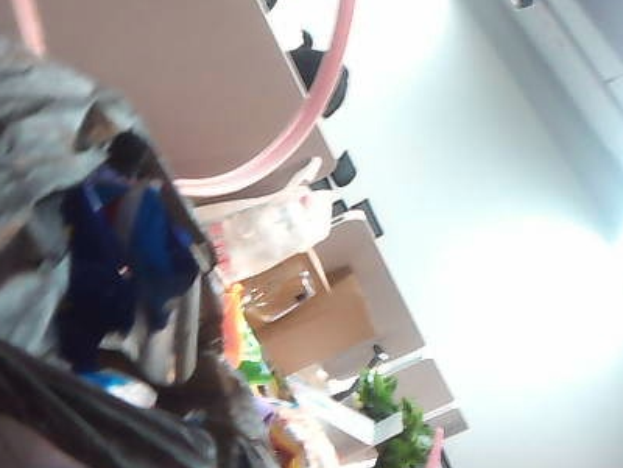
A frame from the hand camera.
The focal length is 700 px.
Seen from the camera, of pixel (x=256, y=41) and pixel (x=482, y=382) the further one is pixel (x=482, y=382).
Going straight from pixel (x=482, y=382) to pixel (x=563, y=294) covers 0.78 m.
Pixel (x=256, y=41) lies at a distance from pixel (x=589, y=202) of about 4.46 m.
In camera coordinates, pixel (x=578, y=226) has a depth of 4.78 m.
